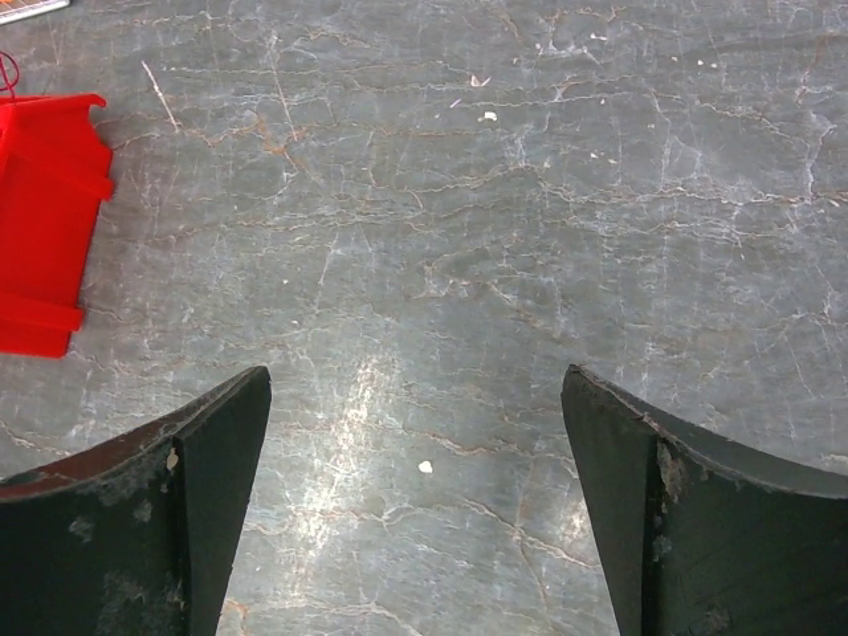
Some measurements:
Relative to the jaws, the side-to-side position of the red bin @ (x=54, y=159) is 213 millimeters left.
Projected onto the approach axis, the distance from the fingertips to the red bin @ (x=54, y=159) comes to 188 millimeters.
